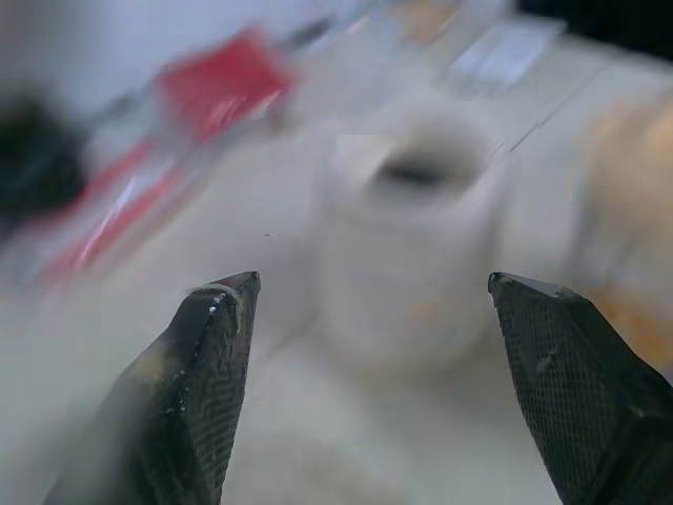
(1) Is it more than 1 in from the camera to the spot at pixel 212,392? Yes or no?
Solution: Yes
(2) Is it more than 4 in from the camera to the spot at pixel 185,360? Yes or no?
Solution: No
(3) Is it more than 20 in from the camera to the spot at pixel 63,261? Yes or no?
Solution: No
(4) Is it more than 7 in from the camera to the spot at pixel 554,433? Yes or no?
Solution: No
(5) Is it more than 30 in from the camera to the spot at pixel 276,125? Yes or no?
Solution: No
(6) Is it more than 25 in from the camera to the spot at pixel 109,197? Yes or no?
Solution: No
